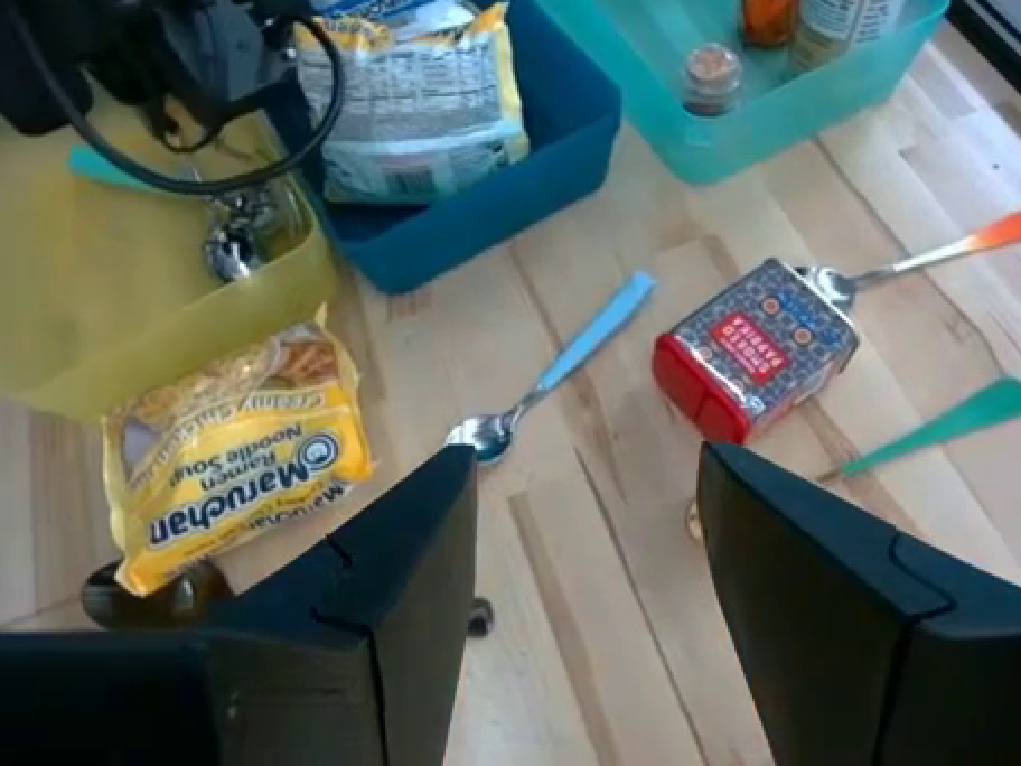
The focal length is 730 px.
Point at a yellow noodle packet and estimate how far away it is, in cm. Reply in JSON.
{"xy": [236, 449], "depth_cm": 36.2}
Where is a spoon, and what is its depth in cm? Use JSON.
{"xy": [495, 431], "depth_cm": 39.0}
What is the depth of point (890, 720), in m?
0.065
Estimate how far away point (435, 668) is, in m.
0.078
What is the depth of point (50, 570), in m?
0.390
